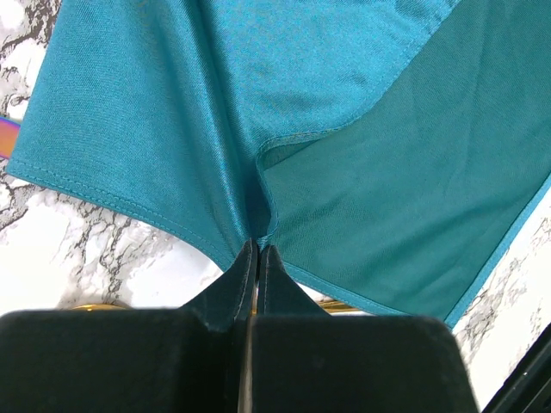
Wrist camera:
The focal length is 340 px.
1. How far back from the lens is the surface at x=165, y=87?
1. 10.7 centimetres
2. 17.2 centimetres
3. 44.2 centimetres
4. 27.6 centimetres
2
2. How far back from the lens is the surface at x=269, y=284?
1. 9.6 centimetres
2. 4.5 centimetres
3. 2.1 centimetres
1
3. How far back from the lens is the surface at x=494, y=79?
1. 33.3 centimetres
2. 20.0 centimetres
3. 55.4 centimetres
2
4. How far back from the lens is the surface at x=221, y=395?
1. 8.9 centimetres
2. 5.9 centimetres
2
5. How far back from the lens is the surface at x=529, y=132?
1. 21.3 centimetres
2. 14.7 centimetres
1
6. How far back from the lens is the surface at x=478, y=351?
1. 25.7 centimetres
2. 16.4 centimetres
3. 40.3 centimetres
1
